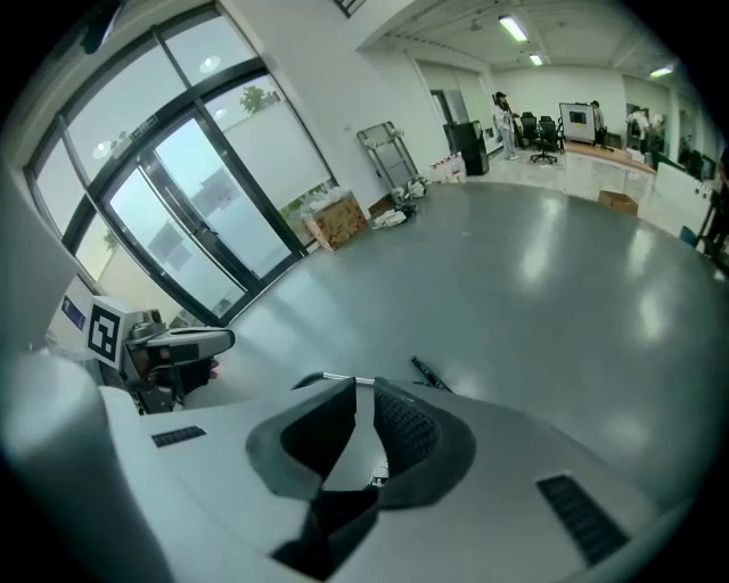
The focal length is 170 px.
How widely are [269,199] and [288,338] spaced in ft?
5.382

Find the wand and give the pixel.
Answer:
[336, 377]

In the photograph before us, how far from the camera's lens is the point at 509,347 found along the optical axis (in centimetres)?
57.5

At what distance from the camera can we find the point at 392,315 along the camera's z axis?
3.205ft

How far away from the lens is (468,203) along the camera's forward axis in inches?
59.02

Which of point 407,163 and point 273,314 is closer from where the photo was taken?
point 273,314

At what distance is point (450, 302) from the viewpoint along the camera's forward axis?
0.863 meters

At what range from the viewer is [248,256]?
1.877 m

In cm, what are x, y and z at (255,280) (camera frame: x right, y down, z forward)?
(-140.1, -19.9, 200.7)

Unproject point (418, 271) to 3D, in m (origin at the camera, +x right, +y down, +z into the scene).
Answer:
(0.372, -0.167, 1.134)

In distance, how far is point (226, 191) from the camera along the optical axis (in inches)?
56.89

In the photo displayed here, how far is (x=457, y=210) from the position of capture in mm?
1493

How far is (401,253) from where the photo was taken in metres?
1.373

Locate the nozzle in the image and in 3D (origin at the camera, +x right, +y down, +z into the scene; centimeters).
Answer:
[431,372], at (27.0, 30.9, 63.2)

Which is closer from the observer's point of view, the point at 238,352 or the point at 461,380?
the point at 461,380

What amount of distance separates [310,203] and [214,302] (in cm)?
180.4

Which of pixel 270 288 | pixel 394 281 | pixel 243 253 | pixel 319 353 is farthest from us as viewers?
pixel 270 288

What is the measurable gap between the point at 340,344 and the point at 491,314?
32.54 inches

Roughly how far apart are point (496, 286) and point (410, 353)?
1.927 feet
